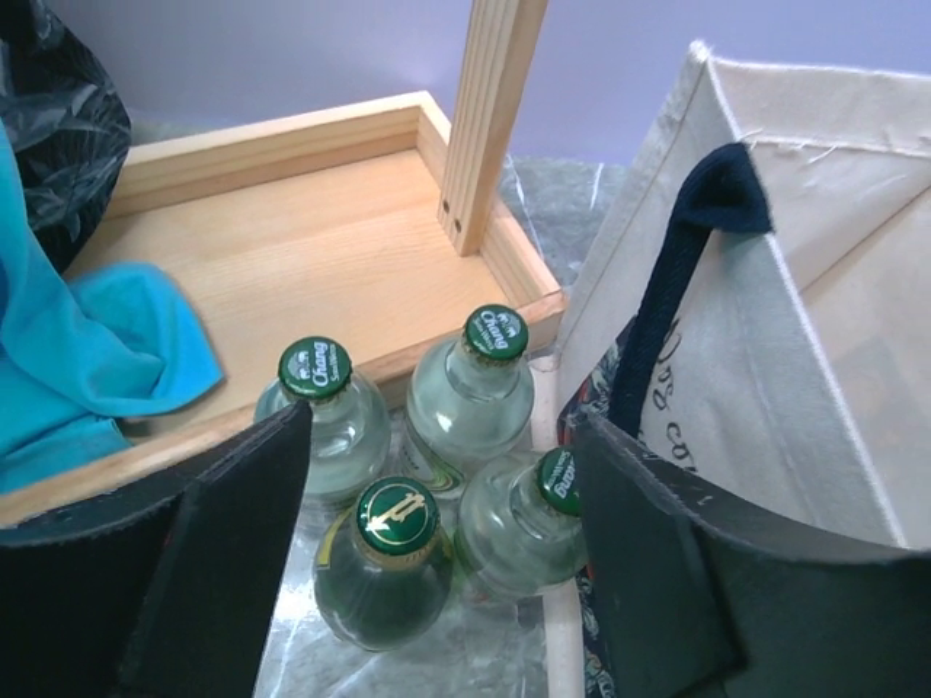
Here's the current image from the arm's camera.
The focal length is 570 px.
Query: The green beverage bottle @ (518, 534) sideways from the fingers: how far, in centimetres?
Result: 2.9 cm to the right.
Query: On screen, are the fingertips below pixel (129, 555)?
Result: No.
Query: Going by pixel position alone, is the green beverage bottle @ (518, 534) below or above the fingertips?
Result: Below.
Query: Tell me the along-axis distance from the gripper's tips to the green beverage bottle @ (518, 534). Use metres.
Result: 0.011 m.
